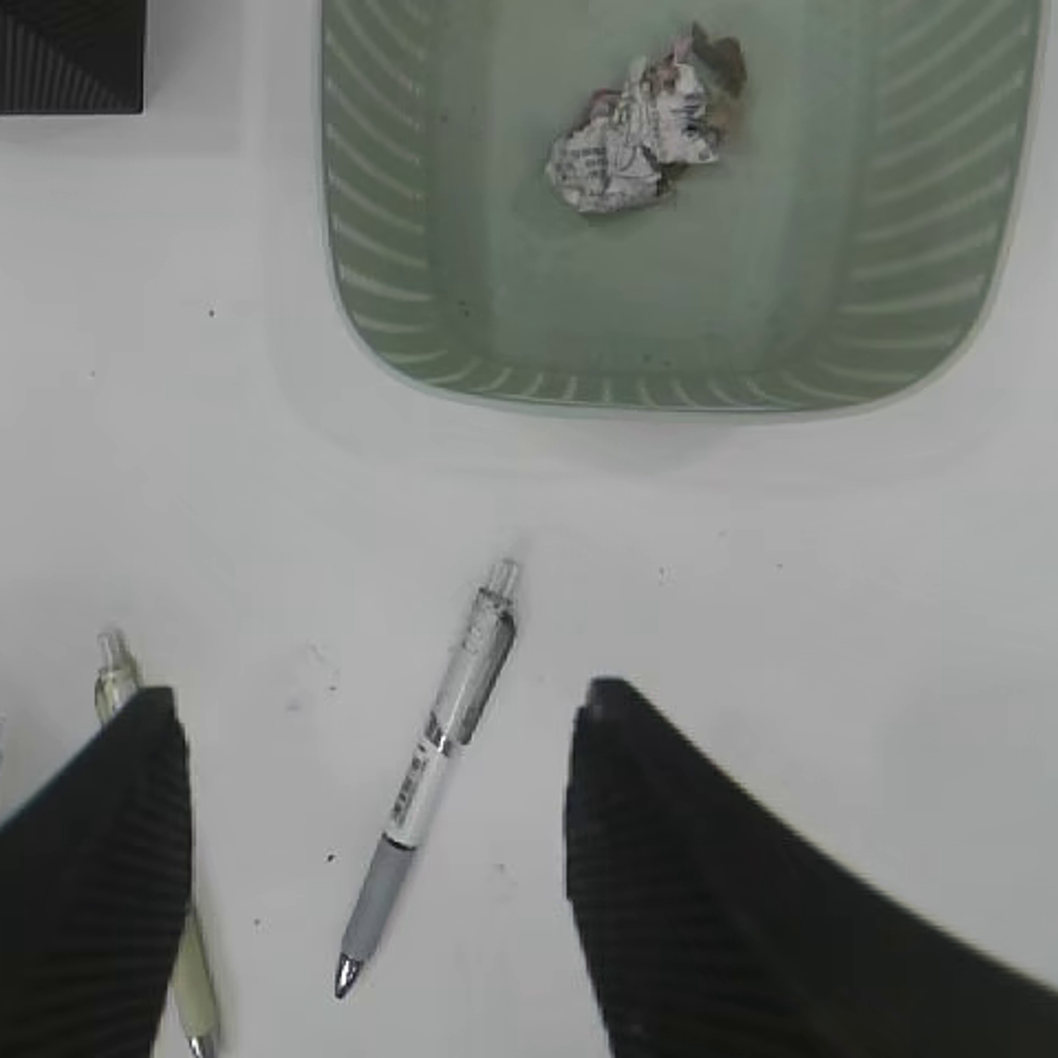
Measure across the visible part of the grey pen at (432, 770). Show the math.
True span ≈ 15.2 cm
Opposite edges: (340, 998), (516, 565)
Apparent span = sqrt((516 - 340)^2 + (998 - 565)^2) = 467 px
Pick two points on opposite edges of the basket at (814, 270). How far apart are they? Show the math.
True span ≈ 14.9 cm
Opposite edges: (327, 206), (1010, 206)
Apparent span = 1010 - 327 = 683 px
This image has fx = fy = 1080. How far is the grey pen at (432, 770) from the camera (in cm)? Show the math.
Depth = focal length * true span / apparent span = 1080 * 15.2 / 467 = 35.2 cm
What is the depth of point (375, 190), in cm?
29.0
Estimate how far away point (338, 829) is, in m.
0.355
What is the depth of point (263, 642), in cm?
35.7
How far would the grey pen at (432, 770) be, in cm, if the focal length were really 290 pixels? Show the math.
Depth = focal length * true span / apparent span = 290 * 15.2 / 467 = 9.4 cm
